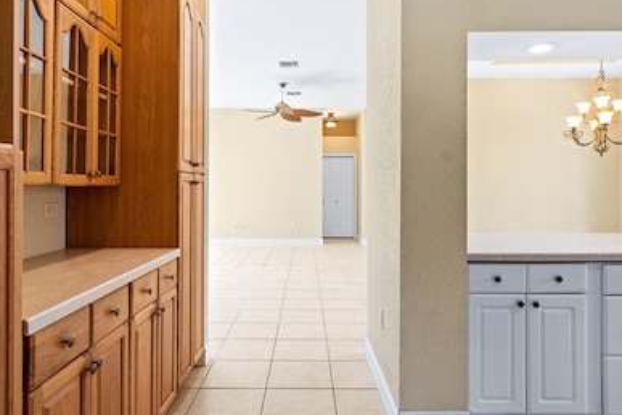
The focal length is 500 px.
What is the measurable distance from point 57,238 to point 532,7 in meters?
2.74

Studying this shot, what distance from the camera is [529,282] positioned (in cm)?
253

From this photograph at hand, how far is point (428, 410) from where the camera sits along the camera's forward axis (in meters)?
2.50

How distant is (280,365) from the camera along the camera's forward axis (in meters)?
3.50

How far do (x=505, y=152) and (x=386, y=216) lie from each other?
4.90m

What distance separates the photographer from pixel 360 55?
21.2 ft

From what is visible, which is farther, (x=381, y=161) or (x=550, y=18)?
(x=381, y=161)

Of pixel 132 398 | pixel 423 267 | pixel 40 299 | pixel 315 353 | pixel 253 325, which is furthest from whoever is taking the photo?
pixel 253 325

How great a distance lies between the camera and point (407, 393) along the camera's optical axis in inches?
98.2

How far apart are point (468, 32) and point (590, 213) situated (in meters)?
5.55

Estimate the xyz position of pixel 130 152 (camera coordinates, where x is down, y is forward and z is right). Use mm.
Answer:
(-310, 2750, -996)

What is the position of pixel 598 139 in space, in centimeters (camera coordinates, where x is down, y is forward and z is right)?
(-76, 555, 316)

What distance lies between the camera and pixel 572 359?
2.56 metres

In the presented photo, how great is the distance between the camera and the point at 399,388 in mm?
2497

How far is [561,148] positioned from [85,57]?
6592 millimetres

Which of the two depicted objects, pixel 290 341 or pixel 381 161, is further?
pixel 290 341

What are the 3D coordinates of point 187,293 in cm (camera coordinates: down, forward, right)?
(50, 300, -73)

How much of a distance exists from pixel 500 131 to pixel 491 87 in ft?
2.05

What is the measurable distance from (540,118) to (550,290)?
5.22 metres

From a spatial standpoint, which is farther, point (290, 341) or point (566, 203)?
point (566, 203)

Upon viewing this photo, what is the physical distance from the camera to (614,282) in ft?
8.37

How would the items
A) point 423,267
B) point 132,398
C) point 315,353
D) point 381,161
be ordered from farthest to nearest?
point 315,353 > point 381,161 > point 423,267 > point 132,398

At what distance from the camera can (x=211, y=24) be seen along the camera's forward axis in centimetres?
527
